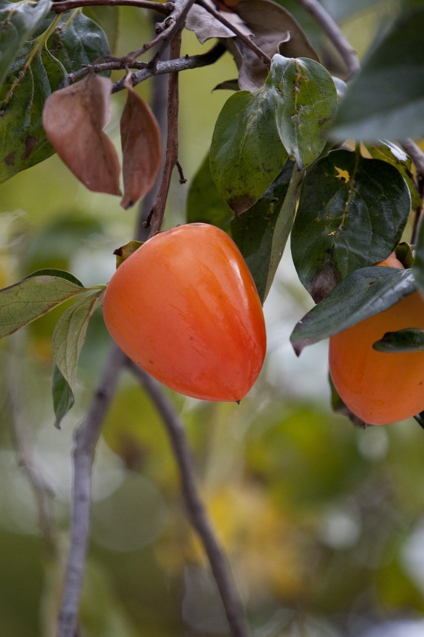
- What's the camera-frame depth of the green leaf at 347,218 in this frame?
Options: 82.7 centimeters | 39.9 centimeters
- 39.9 centimeters
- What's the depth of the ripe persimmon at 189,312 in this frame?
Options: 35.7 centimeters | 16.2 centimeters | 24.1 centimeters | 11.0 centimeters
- 35.7 centimeters
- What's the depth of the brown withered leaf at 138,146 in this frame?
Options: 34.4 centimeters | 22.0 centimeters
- 34.4 centimeters
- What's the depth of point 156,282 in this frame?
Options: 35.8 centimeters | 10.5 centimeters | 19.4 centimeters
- 35.8 centimeters
